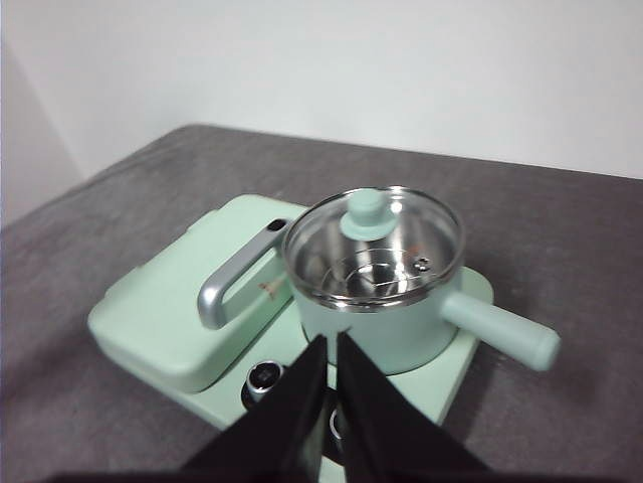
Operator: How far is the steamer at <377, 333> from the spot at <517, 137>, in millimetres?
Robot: 498
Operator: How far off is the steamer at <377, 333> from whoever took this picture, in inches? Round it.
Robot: 14
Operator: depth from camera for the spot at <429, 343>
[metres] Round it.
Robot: 0.38
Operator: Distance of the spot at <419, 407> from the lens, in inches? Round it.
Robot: 14
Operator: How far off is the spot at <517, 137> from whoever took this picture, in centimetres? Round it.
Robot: 71
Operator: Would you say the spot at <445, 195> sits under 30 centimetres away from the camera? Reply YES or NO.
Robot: NO
